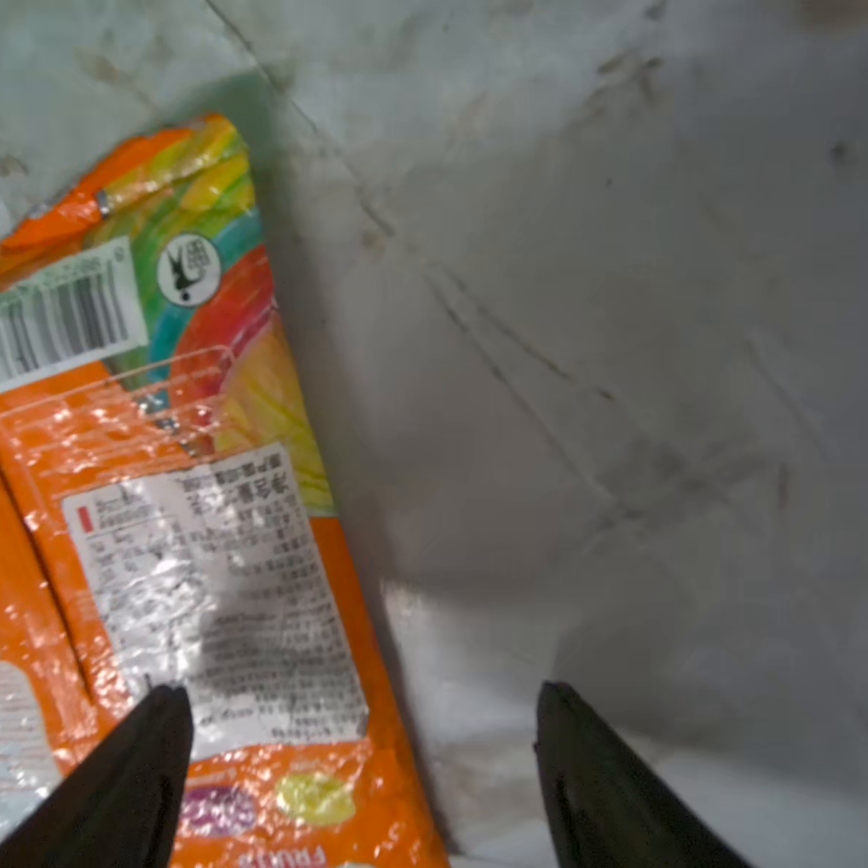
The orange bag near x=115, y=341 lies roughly 8.0 cm from the fingertips.
